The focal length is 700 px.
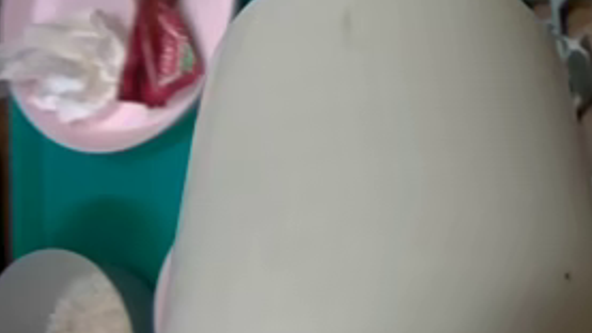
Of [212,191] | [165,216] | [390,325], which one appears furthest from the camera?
[165,216]

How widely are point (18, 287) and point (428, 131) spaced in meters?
0.42

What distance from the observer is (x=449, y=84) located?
0.09 meters

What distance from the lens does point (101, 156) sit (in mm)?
474

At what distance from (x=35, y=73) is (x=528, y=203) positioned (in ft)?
1.41

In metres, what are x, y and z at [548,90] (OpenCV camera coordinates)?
(0.036, -0.011, 0.095)

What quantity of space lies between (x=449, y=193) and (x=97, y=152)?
0.40 meters

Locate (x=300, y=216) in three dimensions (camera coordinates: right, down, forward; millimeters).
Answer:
(1, 6, 79)

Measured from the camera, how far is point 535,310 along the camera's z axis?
71 mm

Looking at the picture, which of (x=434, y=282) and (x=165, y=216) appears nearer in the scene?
(x=434, y=282)

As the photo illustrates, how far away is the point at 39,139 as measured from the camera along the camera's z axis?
501mm

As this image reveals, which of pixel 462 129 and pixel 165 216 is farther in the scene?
pixel 165 216

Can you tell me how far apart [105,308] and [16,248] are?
8.4cm

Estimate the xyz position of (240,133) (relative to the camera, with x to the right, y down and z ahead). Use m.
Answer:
(-0.007, -0.004, 0.092)

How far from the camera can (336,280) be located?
7.3 cm

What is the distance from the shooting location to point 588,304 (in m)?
0.08

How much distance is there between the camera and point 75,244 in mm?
479

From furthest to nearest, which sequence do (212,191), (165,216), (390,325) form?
(165,216)
(212,191)
(390,325)

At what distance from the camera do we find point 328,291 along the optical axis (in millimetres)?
73

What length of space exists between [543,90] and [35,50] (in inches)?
16.13

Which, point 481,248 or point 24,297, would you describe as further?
point 24,297

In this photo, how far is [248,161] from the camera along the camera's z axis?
8.8cm
